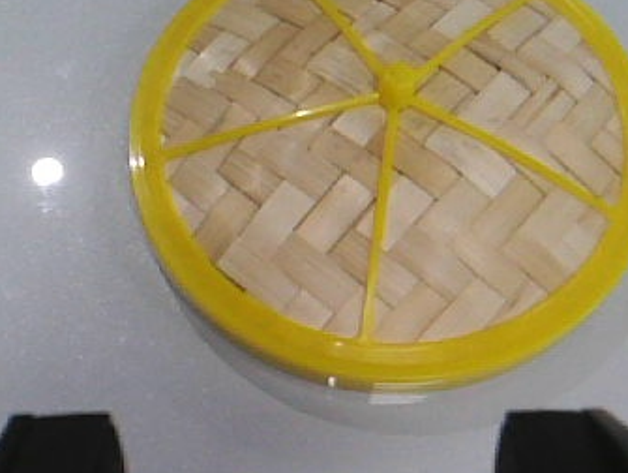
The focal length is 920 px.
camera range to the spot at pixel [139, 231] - 0.38m
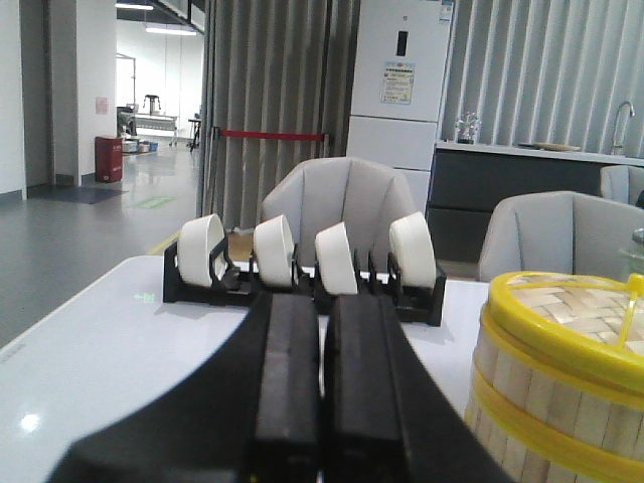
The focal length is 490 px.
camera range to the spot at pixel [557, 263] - 1.08m
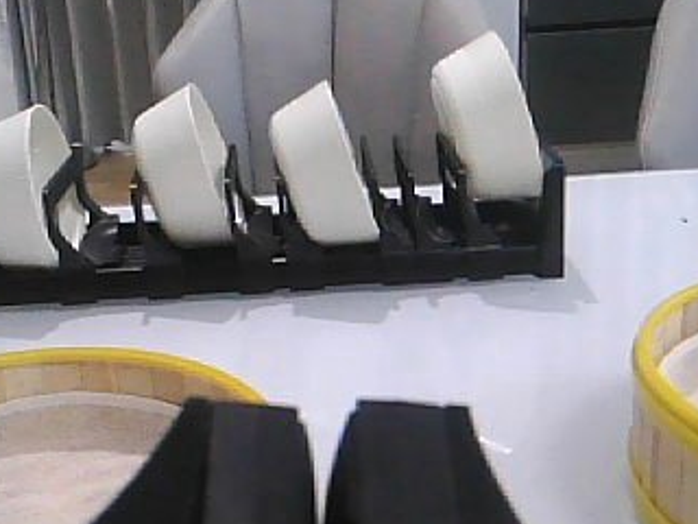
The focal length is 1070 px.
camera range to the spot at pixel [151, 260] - 0.71m
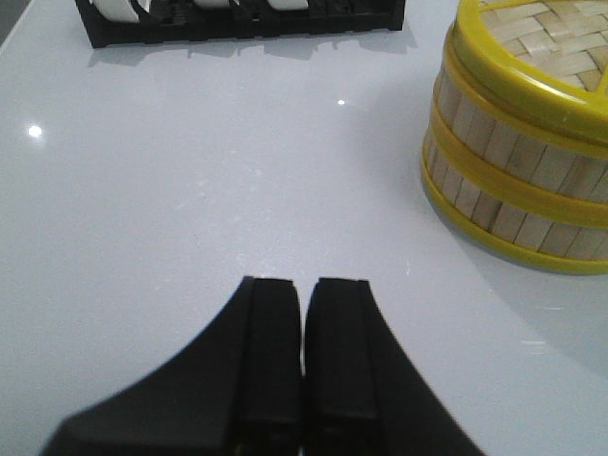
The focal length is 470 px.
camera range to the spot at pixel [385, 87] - 0.53m
